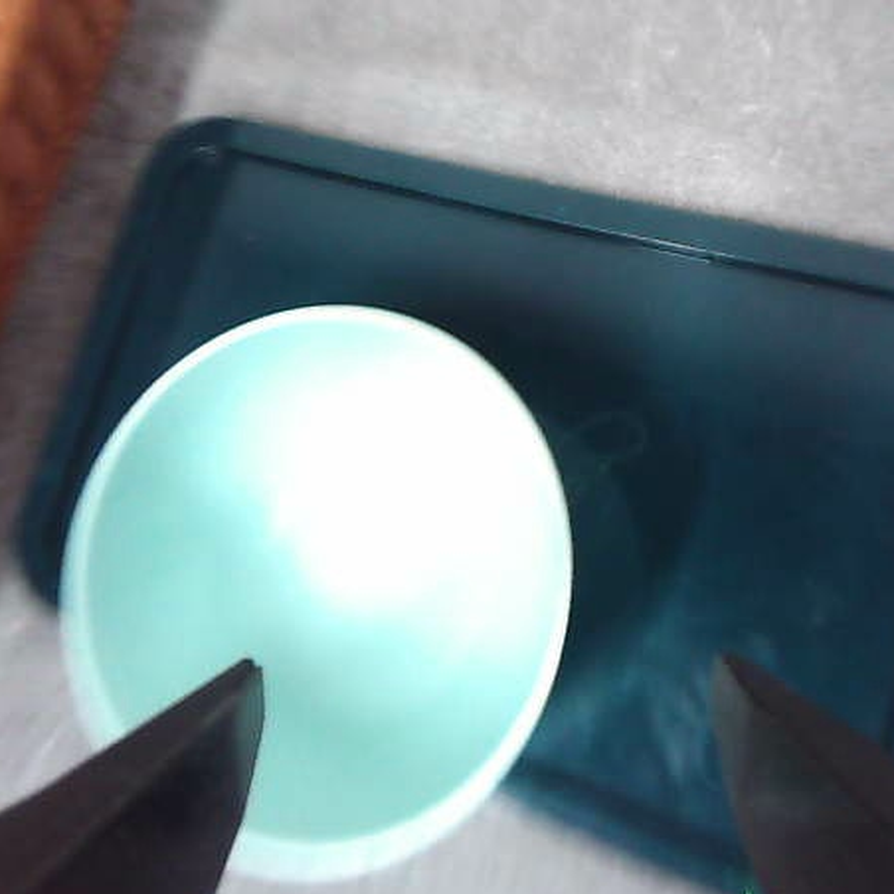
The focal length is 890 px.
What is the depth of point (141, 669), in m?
0.22
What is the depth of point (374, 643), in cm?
24.6
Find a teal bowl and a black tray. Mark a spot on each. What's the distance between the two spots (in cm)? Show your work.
Teal bowl: at (325, 503), depth ≈ 25.2 cm
Black tray: at (792, 420), depth ≈ 22.7 cm
Difference across the image ≈ 12.5 cm
Depth difference = 25.2 − 22.7 = 2.5 cm
Straight-line distance = √(difference across the image² + depth difference²) = √(12.5² + 2.5²) = 12.7 cm
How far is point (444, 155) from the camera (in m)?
0.27
